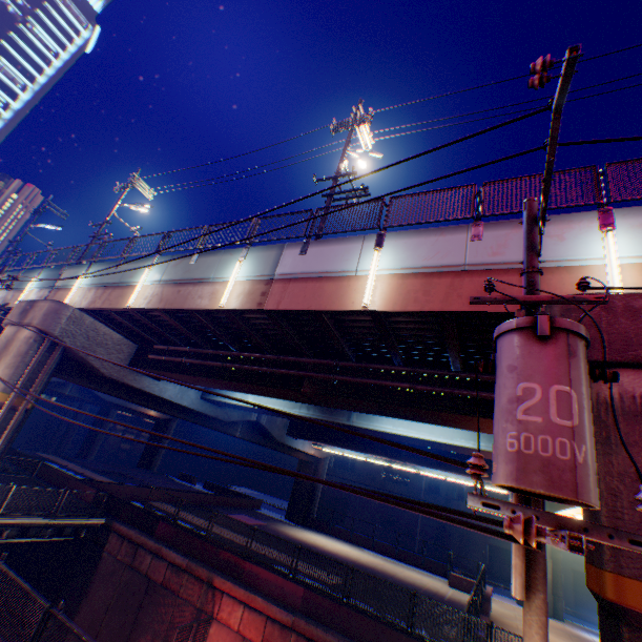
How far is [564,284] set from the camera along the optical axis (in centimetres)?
698

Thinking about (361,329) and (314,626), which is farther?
(314,626)

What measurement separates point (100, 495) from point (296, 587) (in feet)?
47.0

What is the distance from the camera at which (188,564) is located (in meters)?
16.0

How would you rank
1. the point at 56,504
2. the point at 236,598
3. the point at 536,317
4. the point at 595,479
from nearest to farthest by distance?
the point at 595,479 → the point at 536,317 → the point at 236,598 → the point at 56,504

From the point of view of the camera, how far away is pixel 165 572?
16.4 metres

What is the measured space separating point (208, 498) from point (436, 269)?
3312 centimetres

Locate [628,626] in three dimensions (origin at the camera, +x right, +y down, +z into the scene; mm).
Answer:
(3764, 3735, 4155)

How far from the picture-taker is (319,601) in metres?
13.4

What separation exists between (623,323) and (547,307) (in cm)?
113

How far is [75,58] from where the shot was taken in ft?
164

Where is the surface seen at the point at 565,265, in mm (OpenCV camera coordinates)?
(5178, -1187, 7138)

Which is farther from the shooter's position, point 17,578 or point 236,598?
point 236,598

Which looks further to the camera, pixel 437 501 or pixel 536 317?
pixel 437 501

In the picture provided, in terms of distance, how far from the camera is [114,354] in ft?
54.8

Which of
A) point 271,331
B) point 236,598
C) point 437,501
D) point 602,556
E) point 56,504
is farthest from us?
point 437,501

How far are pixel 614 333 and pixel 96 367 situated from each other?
18.8 metres

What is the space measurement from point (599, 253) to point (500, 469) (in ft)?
20.7

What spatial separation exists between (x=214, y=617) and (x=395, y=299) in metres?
16.0

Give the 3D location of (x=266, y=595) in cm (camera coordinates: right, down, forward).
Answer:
(-233, 1161, 1431)

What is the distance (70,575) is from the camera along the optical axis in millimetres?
18682

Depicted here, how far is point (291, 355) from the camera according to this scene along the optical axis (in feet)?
43.8

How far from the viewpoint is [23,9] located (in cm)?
4442
